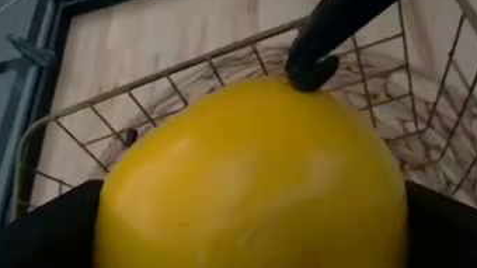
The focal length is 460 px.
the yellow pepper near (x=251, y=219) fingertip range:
2.9 cm.
